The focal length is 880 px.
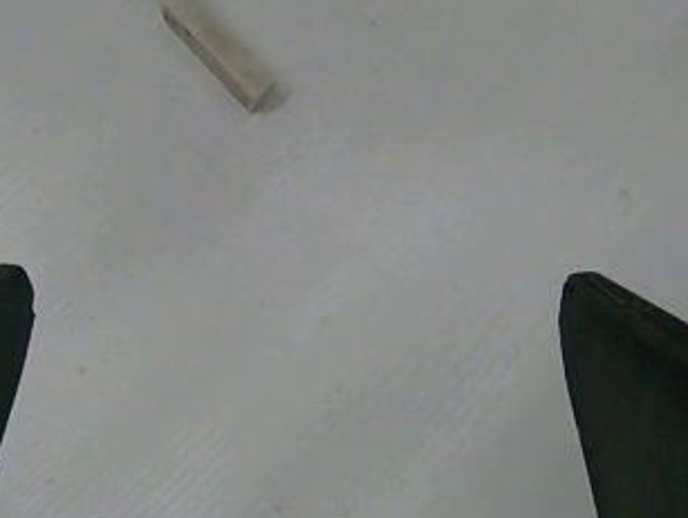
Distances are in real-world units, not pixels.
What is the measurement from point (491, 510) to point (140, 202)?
181mm

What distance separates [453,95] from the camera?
14.51 inches

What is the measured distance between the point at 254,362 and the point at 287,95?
10.8 centimetres

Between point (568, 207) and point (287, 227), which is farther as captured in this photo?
point (568, 207)

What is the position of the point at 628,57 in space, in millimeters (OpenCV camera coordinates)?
(127, -90, 386)

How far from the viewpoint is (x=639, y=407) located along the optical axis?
0.376ft

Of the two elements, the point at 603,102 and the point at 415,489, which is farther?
the point at 603,102

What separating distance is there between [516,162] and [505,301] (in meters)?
0.059

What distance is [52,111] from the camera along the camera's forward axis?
1.104 feet

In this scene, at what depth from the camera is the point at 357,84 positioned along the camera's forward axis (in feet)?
1.185

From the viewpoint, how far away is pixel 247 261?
1.125 feet

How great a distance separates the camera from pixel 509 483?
0.351 meters

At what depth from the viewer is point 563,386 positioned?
0.360 metres

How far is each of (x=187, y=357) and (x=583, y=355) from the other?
0.219m

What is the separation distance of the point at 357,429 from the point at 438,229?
0.280 ft

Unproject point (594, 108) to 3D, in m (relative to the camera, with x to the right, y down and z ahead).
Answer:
(0.109, -0.066, 0.380)

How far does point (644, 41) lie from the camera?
38.9 cm

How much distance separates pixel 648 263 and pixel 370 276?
0.121 meters

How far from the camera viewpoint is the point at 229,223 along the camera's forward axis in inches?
13.52

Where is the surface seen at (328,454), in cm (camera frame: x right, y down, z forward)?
(-0.6, 7.3, 33.9)

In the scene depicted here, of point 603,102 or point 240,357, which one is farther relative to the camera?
point 603,102
